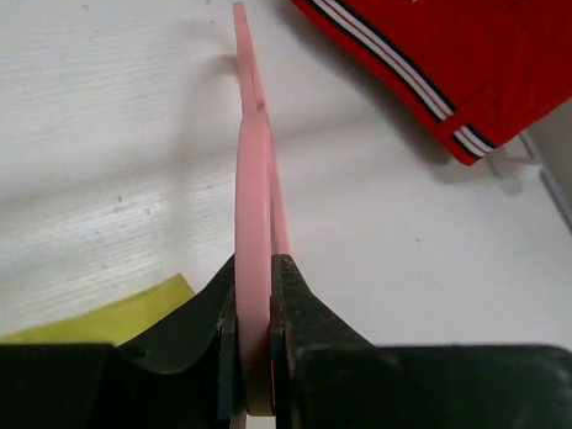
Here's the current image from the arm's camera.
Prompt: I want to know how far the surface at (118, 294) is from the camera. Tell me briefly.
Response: I'd estimate 27.7 cm.

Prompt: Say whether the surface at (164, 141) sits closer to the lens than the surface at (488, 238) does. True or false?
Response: True.

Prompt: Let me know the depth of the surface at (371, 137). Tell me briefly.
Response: 39.9 cm from the camera.

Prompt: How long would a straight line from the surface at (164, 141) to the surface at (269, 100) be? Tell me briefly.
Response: My estimate is 9.1 cm.

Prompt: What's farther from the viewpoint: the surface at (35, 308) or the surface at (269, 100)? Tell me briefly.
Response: The surface at (269, 100) lies farther out.

